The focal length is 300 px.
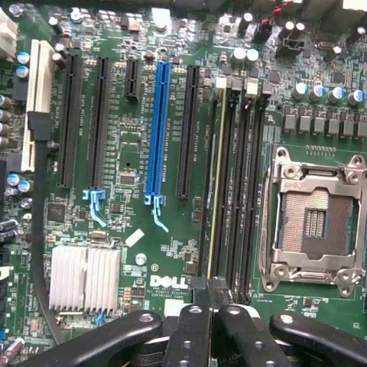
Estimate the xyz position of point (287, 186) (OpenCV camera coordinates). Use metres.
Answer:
(0.072, 0.002, 0.208)

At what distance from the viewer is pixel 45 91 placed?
200mm

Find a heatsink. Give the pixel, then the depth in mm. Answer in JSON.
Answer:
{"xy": [85, 278], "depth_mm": 204}

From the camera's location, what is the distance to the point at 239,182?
8.30 inches

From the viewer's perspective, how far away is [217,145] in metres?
0.209

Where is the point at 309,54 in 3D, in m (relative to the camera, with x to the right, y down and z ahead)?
(0.090, -0.093, 0.214)

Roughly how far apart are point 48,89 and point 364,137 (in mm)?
222

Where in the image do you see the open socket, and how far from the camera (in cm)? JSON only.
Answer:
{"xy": [318, 222], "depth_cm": 21.2}

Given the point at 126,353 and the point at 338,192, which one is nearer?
the point at 126,353

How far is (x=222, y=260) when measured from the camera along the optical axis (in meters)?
0.209

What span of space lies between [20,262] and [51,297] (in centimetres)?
3.5

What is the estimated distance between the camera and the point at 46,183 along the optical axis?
0.211 metres

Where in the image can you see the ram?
[213,184]

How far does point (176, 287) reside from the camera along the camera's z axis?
0.697 ft

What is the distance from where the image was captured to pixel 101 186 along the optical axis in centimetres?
21.0

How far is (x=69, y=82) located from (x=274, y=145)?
146mm

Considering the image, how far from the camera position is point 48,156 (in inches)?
8.29

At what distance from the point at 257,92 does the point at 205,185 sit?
0.074 metres

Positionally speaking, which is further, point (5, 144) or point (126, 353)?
point (5, 144)
